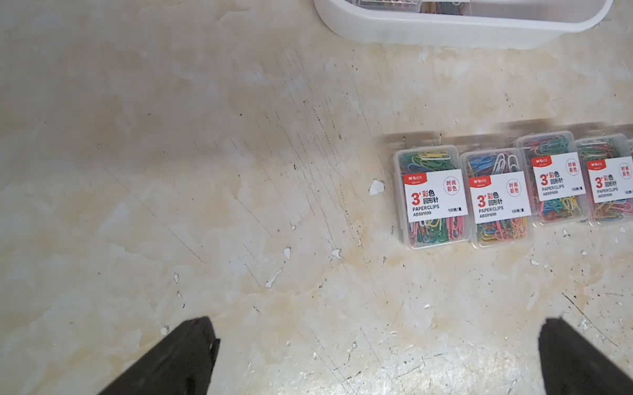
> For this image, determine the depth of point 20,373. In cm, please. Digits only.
26.0
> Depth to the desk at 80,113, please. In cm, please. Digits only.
26.4
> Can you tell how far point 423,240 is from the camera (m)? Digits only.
0.248
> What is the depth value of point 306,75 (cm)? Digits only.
27.2
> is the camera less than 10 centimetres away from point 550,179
no
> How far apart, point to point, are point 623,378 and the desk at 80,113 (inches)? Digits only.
12.2
